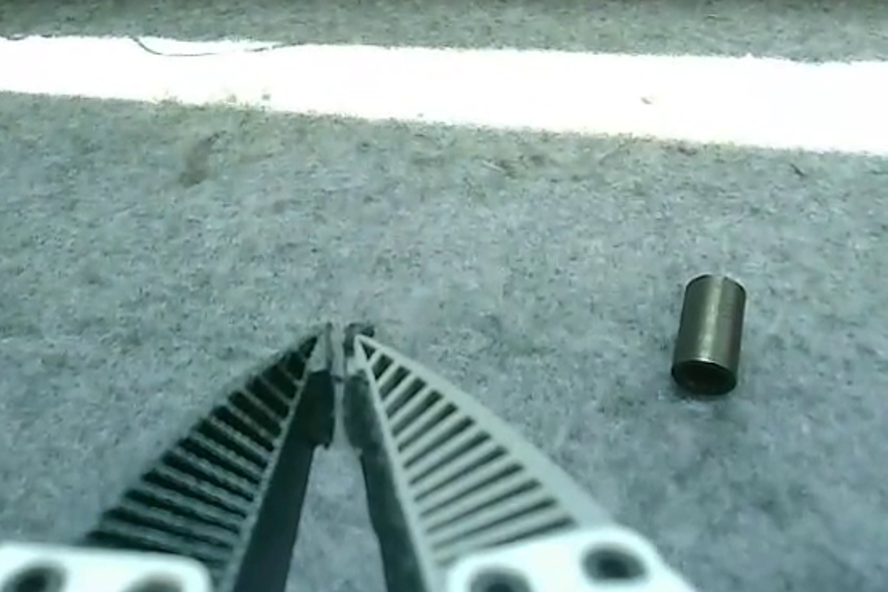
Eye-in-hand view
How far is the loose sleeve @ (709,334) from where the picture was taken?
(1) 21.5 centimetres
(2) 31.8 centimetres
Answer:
1
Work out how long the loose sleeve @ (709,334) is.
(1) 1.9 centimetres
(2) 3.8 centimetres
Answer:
2
